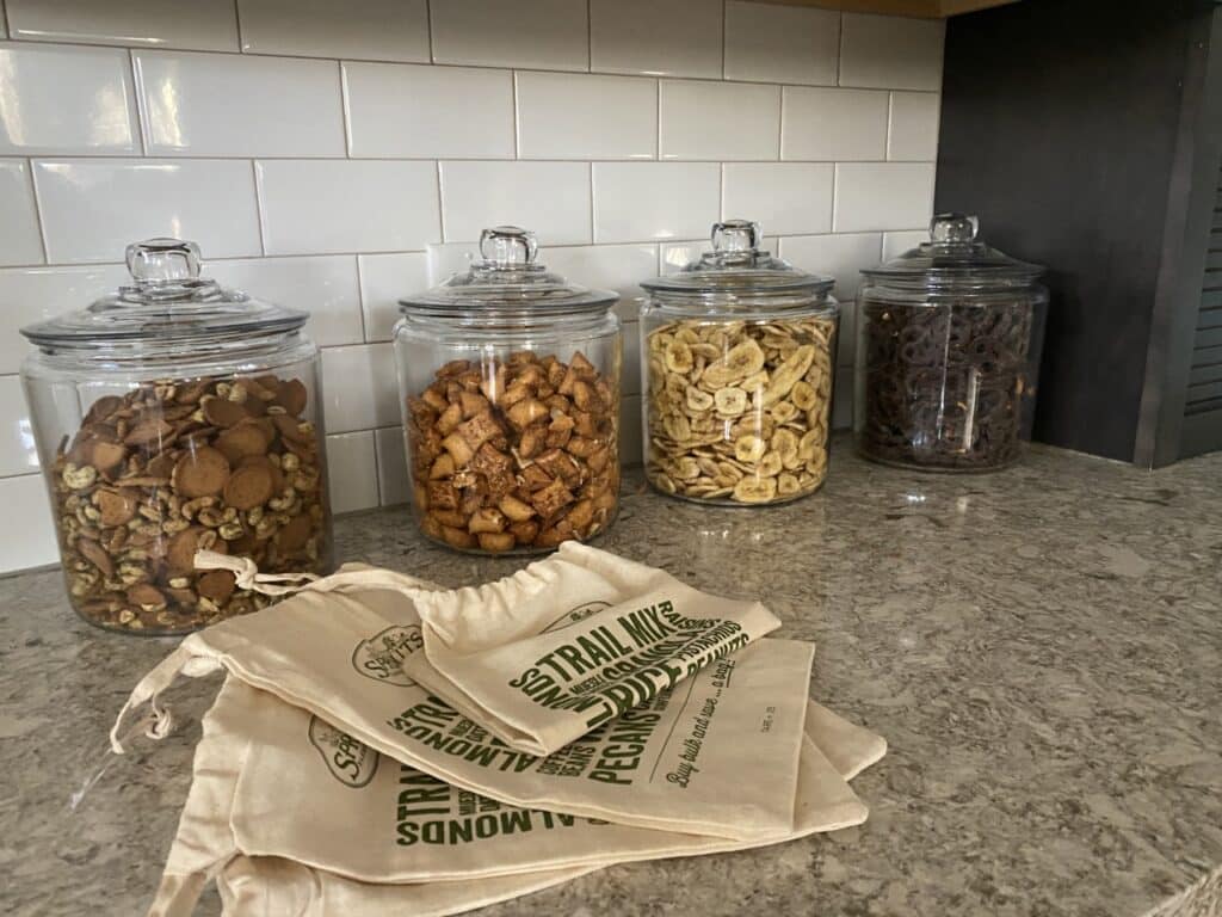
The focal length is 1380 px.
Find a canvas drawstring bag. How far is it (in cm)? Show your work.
Location: (580, 779)
Endpoints: (180, 647), (796, 769)
Span in pixels = √((796 − 180)² + (769 − 647)²) = 628 px
Real span ≈ 32.6 cm
Depth = focal length × real span / span in pixels = 1380 × 32.6 / 628 = 71.6 cm
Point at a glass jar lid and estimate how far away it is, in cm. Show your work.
Location: (165, 307)
Endpoints: (20, 328), (307, 314)
Span in pixels = √((307 − 20)² + (328 − 314)²) = 287 px
Real span ≈ 18.0 cm
Depth = focal length × real span / span in pixels = 1380 × 18.0 / 287 = 86.6 cm
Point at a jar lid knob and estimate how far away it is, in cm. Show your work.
Location: (162, 260)
Endpoints: (128, 260), (198, 260)
Span in pixels = 198 − 128 = 70 px
Real span ≈ 4.6 cm
Depth = focal length × real span / span in pixels = 1380 × 4.6 / 70 = 90.7 cm
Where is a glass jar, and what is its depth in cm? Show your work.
Location: (179, 444)
Endpoints: (164, 239), (190, 627)
Span in pixels = √((190 − 164)² + (627 − 239)²) = 389 px
Real span ≈ 24.4 cm
Depth = focal length × real span / span in pixels = 1380 × 24.4 / 389 = 86.6 cm
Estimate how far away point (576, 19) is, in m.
1.118
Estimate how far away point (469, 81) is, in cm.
108.4
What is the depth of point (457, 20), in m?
1.064
